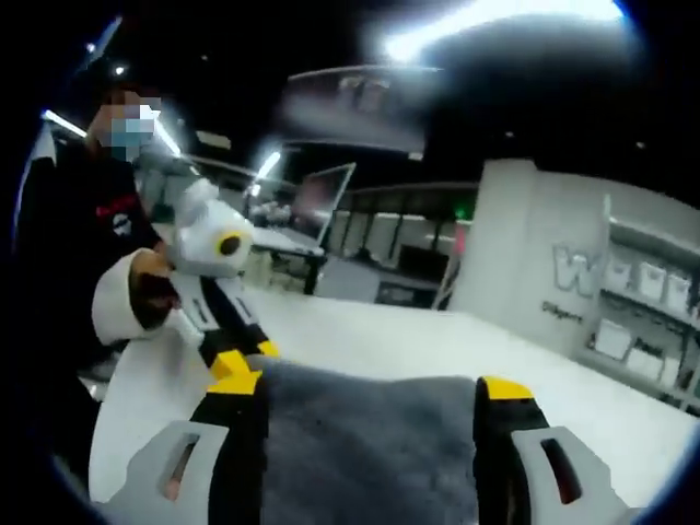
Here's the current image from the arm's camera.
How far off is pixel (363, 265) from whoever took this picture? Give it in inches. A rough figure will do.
98 in.

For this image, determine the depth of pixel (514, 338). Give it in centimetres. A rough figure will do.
83 cm.

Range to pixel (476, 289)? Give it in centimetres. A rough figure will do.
244 cm.

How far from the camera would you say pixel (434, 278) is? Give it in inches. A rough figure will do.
116 in.

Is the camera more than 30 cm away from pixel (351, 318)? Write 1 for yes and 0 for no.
1

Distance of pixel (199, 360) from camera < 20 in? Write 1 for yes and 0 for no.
1

